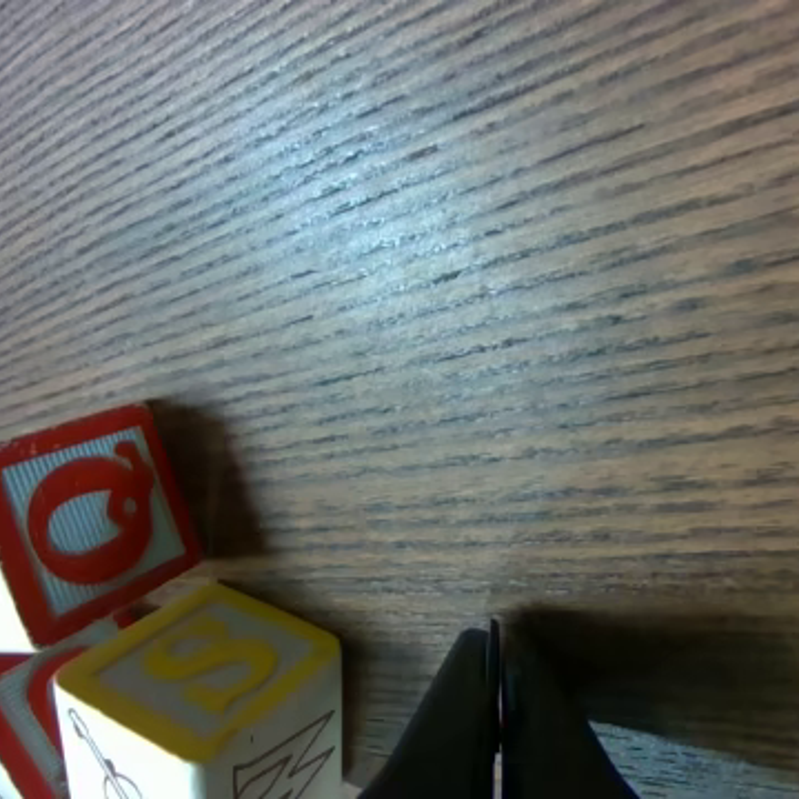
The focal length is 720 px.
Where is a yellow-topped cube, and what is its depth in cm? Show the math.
Position in the image: (200, 700)
Opposite edges: (56, 691), (340, 691)
Size in the image = 340 − 56 = 284 px
Real size ≈ 3.8 cm
Depth = focal length × real size ÷ size in the image = 720 × 3.8 ÷ 284 = 9.6 cm
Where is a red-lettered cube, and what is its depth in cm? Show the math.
Position in the image: (36, 524)
Opposite edges: (7, 443), (75, 629)
Size in the image = √((75 − 7)² + (629 − 443)²) = 198 px
Real size ≈ 2.8 cm
Depth = focal length × real size ÷ size in the image = 720 × 2.8 ÷ 198 = 10.2 cm
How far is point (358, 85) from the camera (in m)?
0.085
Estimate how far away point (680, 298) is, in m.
0.075
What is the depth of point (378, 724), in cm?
11.4
